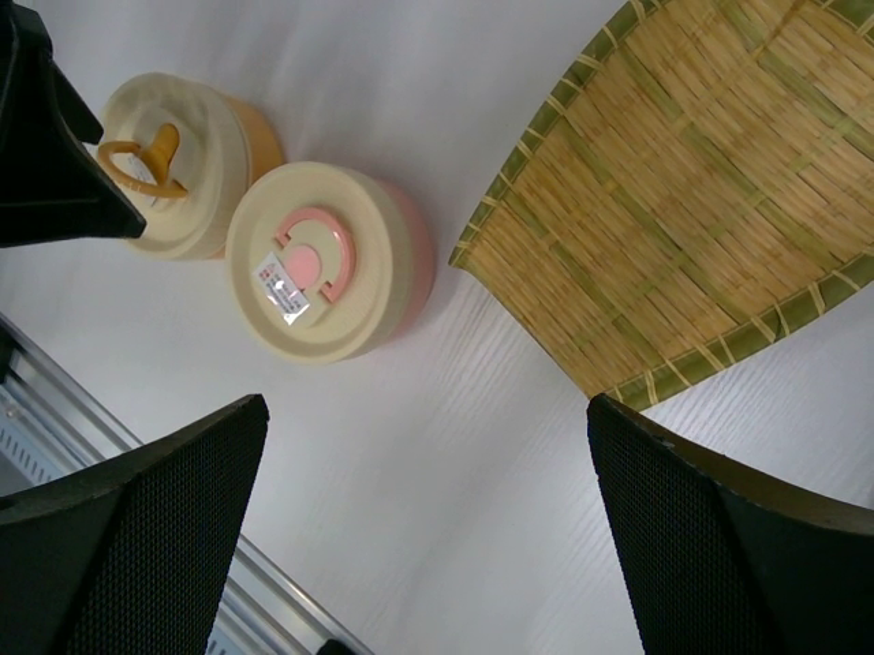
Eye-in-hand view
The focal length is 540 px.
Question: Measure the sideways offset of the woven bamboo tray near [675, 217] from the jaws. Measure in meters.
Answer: I'd say 0.129 m to the right.

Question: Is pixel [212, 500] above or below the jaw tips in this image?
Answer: In the image, pixel [212, 500] is below the jaw tips.

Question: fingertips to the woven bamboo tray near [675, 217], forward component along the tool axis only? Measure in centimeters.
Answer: 14.5 cm in the pointing direction.

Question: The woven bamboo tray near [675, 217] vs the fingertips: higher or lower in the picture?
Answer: The woven bamboo tray near [675, 217] is higher in the picture.

